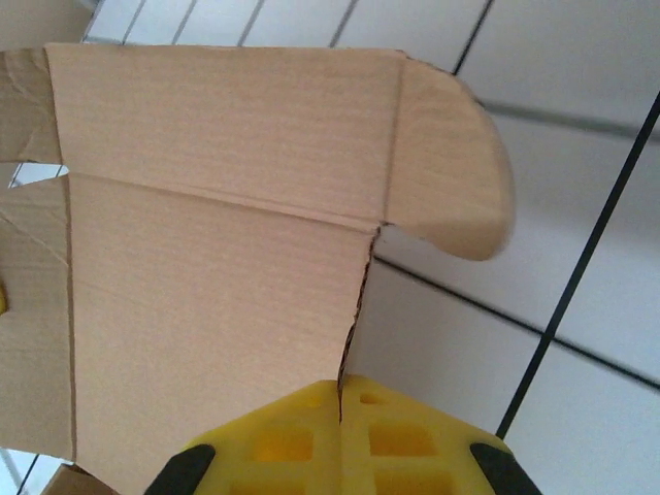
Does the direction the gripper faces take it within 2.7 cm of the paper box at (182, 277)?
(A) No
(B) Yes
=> (A)
